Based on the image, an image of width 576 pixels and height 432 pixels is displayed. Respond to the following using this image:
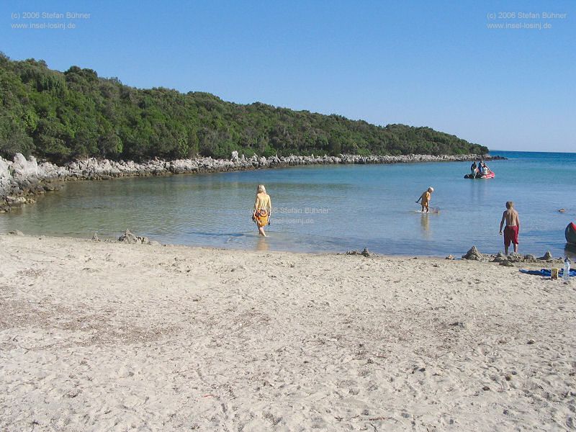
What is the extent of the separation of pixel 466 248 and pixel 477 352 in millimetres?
8740

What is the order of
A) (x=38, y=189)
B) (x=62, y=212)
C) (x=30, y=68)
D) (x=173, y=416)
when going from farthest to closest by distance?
(x=30, y=68) > (x=38, y=189) > (x=62, y=212) > (x=173, y=416)

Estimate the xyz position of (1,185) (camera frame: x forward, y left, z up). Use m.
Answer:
(24.36, 13.77, 1.47)

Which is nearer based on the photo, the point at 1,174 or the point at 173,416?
the point at 173,416

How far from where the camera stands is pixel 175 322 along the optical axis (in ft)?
22.1

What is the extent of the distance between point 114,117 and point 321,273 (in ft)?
166

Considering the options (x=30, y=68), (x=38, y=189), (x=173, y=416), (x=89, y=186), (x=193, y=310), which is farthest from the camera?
(x=30, y=68)

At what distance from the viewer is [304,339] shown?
243 inches

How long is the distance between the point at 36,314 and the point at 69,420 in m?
3.13

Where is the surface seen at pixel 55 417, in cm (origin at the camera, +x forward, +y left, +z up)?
(418, 192, -166)

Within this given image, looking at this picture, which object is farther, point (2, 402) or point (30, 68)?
point (30, 68)

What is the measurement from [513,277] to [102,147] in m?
46.1

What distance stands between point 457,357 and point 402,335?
850 mm

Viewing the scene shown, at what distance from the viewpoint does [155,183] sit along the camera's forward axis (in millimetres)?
39656

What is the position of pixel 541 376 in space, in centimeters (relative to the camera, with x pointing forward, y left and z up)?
(504, -253, -160)

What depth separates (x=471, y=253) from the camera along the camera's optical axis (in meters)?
11.9

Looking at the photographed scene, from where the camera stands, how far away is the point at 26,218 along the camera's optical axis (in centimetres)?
1952

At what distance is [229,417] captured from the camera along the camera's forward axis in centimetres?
427

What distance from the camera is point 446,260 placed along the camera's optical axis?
11.7 metres

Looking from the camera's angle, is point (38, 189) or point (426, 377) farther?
point (38, 189)

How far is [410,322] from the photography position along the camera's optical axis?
6809 mm

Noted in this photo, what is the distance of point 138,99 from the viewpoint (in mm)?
66875

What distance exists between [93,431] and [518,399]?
368 centimetres
